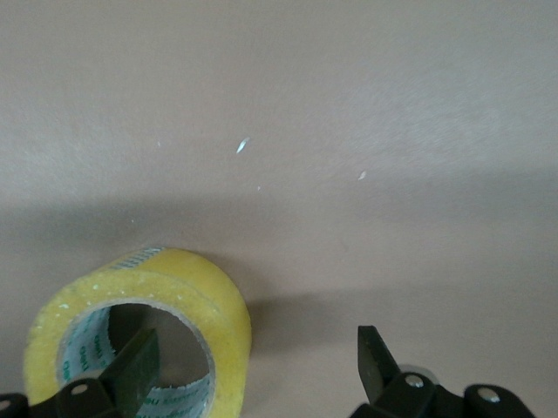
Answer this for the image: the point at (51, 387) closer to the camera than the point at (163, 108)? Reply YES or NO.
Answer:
YES.
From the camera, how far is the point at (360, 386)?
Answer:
20.4 centimetres.
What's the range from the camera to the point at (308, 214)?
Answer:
19.3 centimetres.
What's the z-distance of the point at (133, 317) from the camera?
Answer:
19.6 centimetres.
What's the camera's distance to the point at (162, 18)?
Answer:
17.9 centimetres.
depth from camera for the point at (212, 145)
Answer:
18.8 centimetres.
